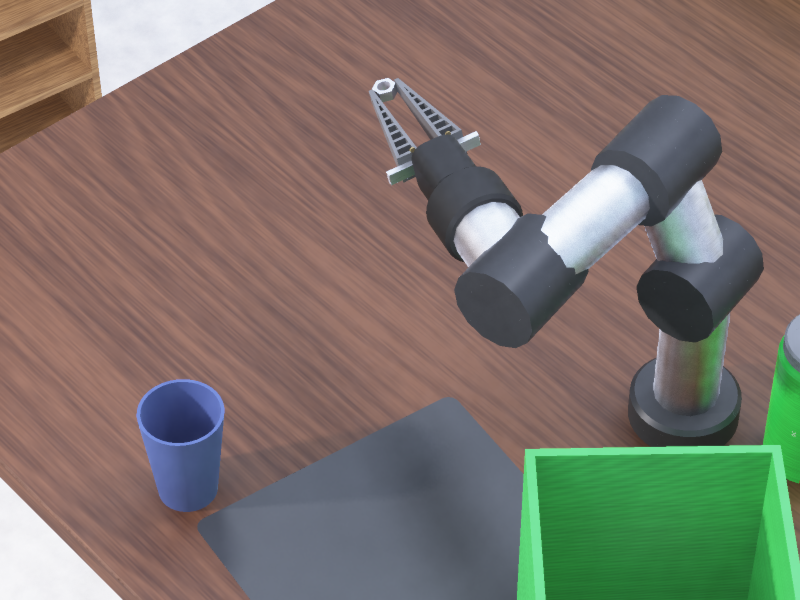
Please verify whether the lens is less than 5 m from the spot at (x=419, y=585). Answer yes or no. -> Yes
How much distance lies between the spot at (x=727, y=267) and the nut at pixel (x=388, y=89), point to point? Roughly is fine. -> 0.4 m
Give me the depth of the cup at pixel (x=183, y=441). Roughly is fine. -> 2.2 m
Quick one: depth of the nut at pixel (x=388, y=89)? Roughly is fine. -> 2.2 m
